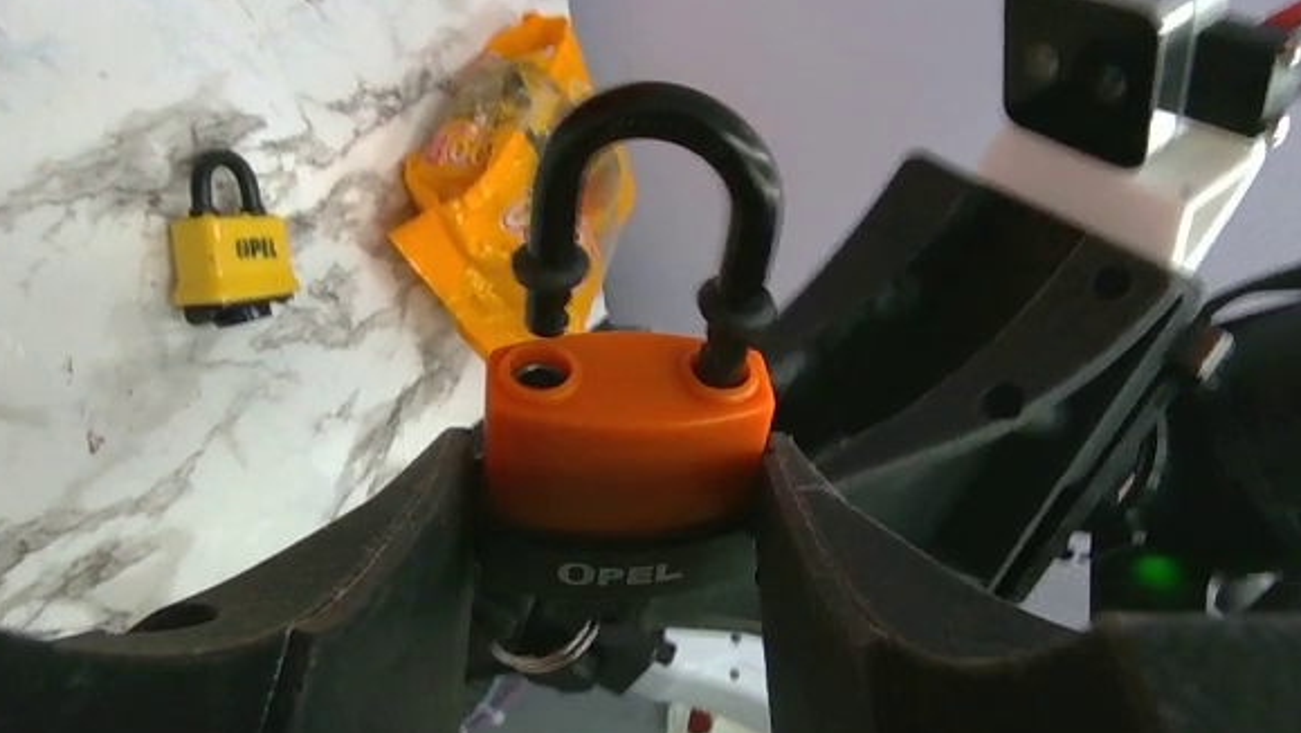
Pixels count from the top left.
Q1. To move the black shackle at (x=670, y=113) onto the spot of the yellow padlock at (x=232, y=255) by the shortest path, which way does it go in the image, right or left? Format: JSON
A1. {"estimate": "left"}

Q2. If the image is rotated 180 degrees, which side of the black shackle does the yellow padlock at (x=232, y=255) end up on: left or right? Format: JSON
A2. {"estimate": "right"}

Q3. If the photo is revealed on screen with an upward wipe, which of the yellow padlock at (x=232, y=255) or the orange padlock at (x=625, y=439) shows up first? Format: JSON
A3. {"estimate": "the orange padlock"}

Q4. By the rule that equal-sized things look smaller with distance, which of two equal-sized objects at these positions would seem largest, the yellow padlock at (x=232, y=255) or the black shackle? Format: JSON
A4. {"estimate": "the black shackle"}

